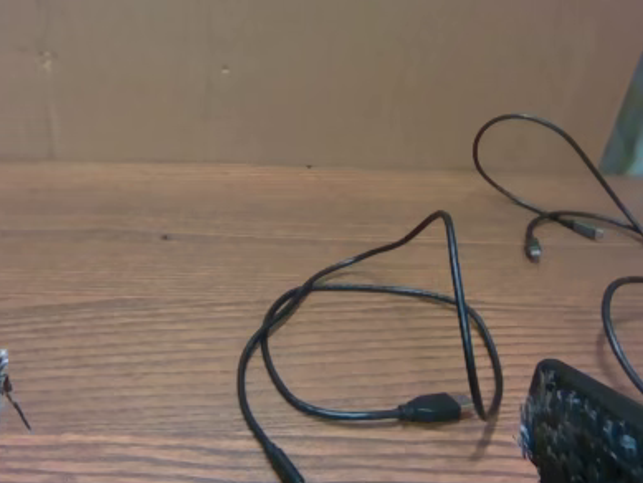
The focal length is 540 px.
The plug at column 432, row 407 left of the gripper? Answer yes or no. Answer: no
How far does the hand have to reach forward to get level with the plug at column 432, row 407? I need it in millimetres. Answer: 158 mm
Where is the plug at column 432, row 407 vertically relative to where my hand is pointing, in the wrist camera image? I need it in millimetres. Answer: down: 174 mm
